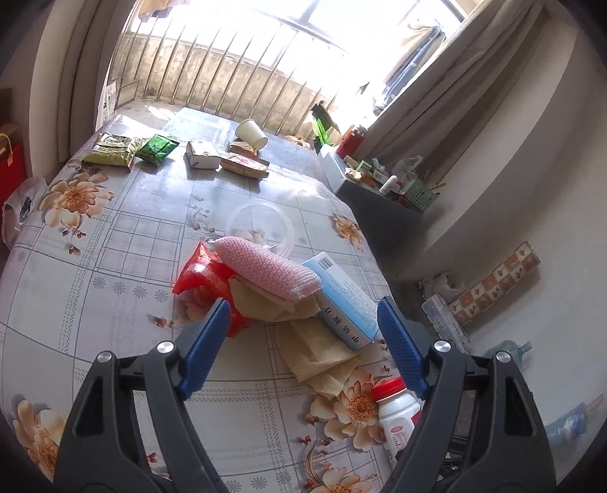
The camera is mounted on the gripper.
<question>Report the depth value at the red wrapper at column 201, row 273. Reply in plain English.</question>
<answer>In this image, the depth of the red wrapper at column 201, row 273 is roughly 7.8 in.</answer>
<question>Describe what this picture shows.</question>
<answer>A two-fingered gripper with blue pads reaches over a table with a floral, checked cover holding packets, boxes, a bottle and other items, with a sunlit railing behind.</answer>
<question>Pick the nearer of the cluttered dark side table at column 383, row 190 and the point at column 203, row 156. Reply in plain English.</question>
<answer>Of the cluttered dark side table at column 383, row 190 and the point at column 203, row 156, the camera is closer to the point at column 203, row 156.</answer>
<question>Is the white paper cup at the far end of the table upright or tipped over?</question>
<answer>Tipped over</answer>
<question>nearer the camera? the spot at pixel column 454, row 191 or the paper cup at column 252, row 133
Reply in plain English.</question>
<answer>Looking at the spot at pixel column 454, row 191 and the paper cup at column 252, row 133, what sits nearer the lens is the paper cup at column 252, row 133.</answer>
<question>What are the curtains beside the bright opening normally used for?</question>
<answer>They are used to block or soften light and give privacy.</answer>
